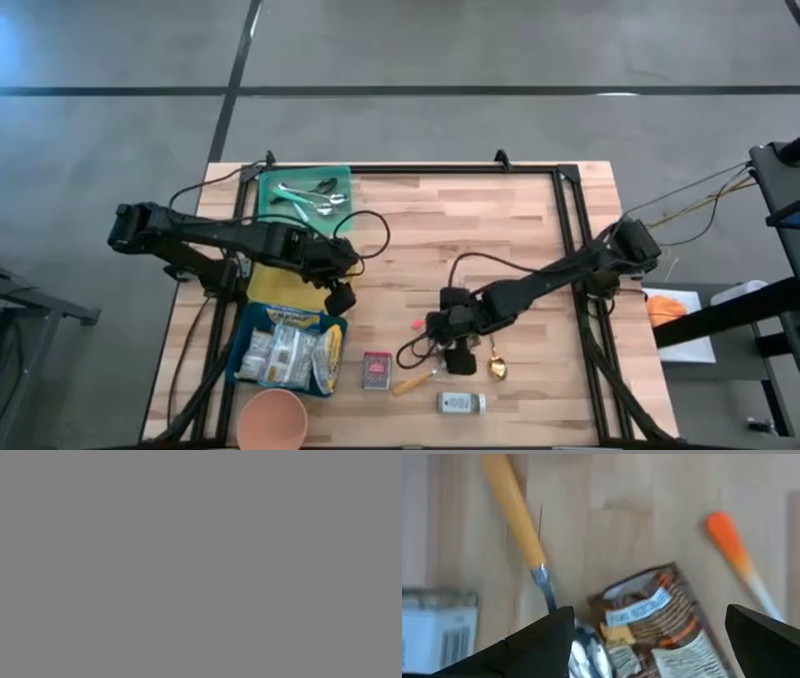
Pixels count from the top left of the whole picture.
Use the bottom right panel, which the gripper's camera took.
Is the orange stick at (732, 553) on the gripper's right or left side?
right
The orange stick at (732, 553) — how far ahead of the fingertips along the approach axis in mm? Roughly is fine. Leave out the unit.
65
From the hand camera, give the orange stick at (732, 553)'s vertical offset from the gripper centerline. I need it in mm. Roughly is fine.
10 up
